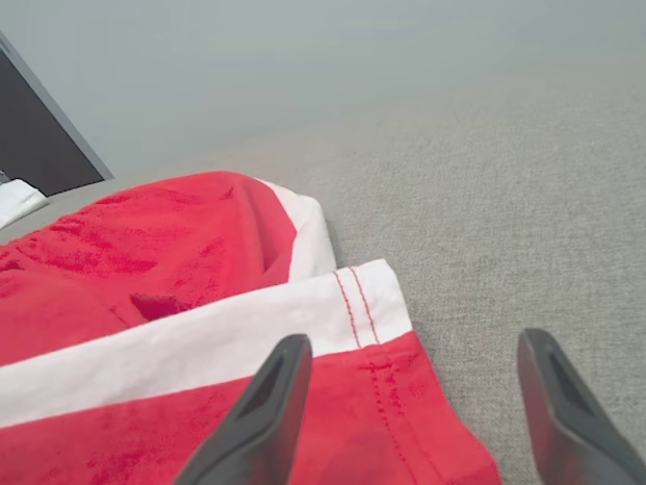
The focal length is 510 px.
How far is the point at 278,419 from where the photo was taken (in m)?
0.083

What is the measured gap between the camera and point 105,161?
0.895 metres

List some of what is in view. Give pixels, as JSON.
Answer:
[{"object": "shorts", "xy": [54, 375]}]

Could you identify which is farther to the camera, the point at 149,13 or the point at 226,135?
the point at 226,135

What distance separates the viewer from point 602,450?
6.8 cm

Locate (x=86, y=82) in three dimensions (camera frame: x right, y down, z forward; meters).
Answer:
(-0.325, -0.219, 0.809)

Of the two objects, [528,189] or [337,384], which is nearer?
[337,384]

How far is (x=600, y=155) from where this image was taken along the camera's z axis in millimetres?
202

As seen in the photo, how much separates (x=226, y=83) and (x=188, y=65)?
2.02 inches

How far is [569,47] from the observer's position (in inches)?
21.68

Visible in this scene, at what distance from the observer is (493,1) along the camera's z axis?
0.554 m

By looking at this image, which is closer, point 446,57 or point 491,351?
point 491,351

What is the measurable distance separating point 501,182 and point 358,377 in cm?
11.5

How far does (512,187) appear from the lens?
8.18 inches

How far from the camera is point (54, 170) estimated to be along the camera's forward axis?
5.183 feet

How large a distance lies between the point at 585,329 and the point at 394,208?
112 millimetres

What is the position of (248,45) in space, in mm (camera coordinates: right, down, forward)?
(-88, -239, 684)

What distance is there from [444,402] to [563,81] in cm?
22.2
